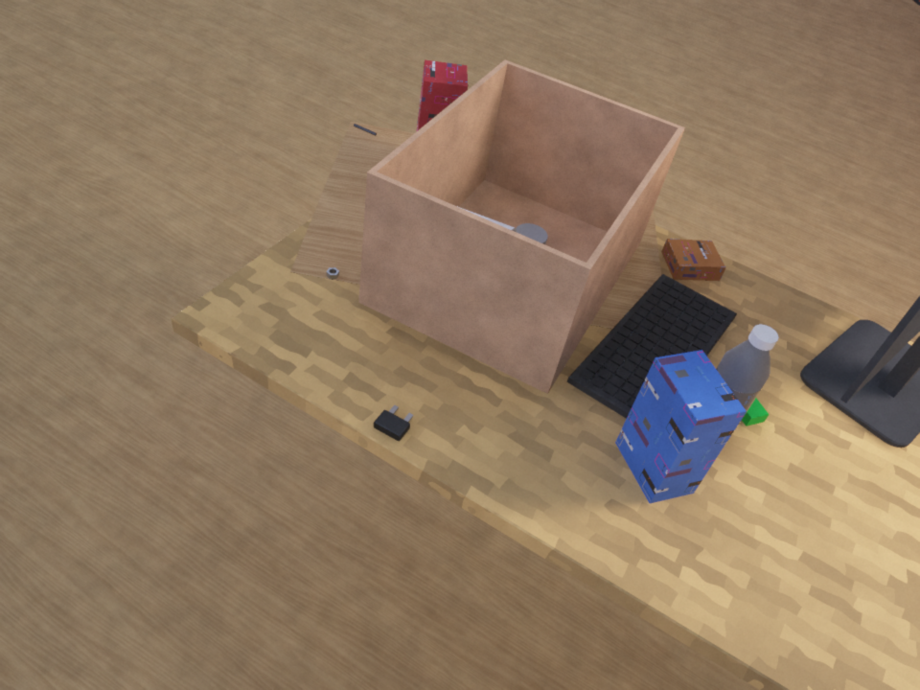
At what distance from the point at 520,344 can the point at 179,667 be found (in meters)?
0.891

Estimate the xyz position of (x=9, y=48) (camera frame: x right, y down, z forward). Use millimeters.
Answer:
(-1583, -1041, 2720)

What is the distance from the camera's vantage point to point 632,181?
1.231 m

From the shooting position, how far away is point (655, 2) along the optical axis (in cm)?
387.9

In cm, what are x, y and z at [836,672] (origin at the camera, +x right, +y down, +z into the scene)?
(39.9, 34.7, 82.2)

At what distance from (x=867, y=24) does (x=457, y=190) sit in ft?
12.595

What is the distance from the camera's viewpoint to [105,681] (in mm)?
1340

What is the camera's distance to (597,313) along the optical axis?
3.822ft

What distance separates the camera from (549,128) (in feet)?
4.081

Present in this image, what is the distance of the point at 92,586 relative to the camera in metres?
1.451

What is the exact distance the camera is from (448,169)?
3.859 ft

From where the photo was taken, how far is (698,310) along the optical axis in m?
1.178

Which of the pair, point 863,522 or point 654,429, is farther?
point 863,522

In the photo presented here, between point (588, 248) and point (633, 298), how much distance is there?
0.124 meters

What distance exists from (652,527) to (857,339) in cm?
52.6

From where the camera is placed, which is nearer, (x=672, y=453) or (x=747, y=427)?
(x=672, y=453)

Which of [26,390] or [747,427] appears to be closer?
[747,427]
